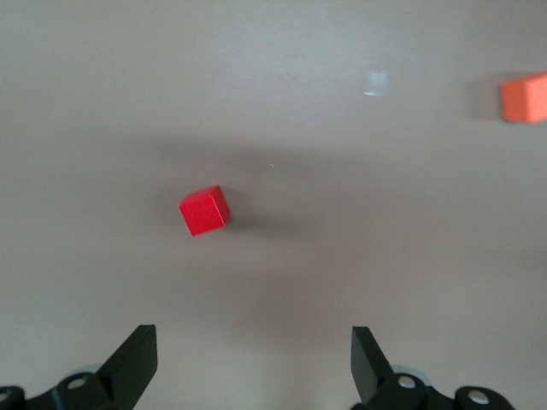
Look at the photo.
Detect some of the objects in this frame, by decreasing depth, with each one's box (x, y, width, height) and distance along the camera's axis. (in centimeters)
- red cube: [179, 185, 52, 52]; 43.4 cm
- orange cube: [501, 72, 46, 51]; 39.5 cm

